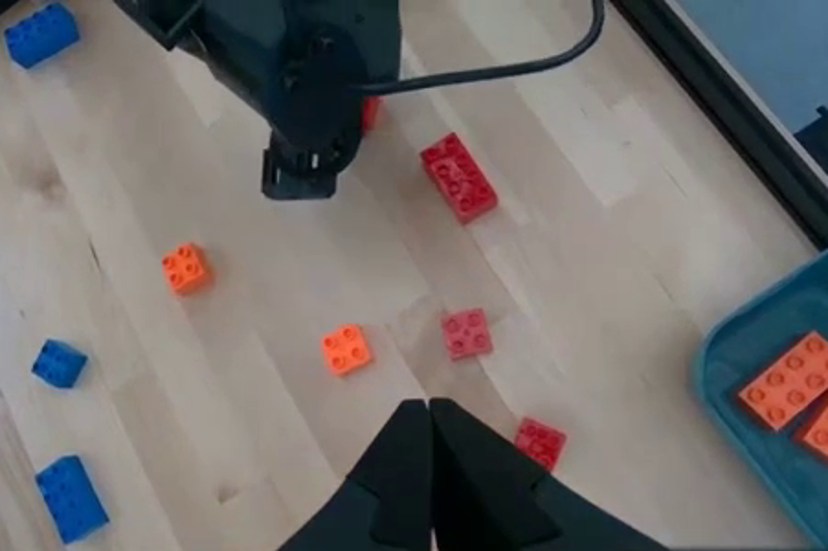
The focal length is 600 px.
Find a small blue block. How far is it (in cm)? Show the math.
Pixel: (63, 480)
Endpoints: (54, 462), (87, 534)
Size in the image = √((87 − 54)² + (534 − 462)²) = 79 px
Physical size ≈ 6.7 cm
Distance from the camera = focal length × physical size / size in the image = 600 × 6.7 / 79 = 50.9 cm
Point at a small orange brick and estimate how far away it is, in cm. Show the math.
Pixel: (344, 346)
Endpoints: (325, 358), (365, 340)
Size in the image = √((365 − 325)² + (358 − 340)²) = 44 px
Physical size ≈ 3.4 cm
Distance from the camera = focal length × physical size / size in the image = 600 × 3.4 / 44 = 46.4 cm
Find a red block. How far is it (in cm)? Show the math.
Pixel: (450, 166)
Endpoints: (435, 144), (482, 214)
Size in the image = √((482 − 435)² + (214 − 144)²) = 84 px
Physical size ≈ 6.7 cm
Distance from the camera = focal length × physical size / size in the image = 600 × 6.7 / 84 = 47.9 cm
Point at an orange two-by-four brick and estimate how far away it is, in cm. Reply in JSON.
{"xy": [810, 368], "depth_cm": 38.7}
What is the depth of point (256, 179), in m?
0.516
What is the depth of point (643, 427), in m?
0.424
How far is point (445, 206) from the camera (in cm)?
47.8
